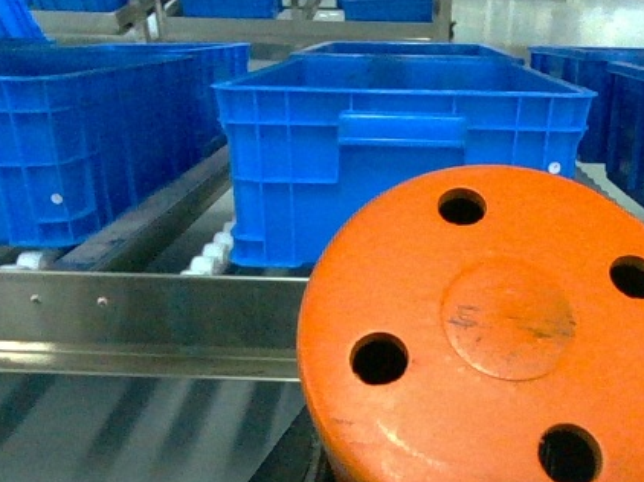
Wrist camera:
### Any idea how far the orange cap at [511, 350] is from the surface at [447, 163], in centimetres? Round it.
~46 cm

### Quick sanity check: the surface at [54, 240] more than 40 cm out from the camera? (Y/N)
Y

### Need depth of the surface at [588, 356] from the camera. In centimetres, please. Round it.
~6 cm

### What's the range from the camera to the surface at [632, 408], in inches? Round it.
~2 in

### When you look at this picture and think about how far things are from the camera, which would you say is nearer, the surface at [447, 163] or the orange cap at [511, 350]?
the orange cap at [511, 350]

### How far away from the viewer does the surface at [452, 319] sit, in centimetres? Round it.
~6 cm

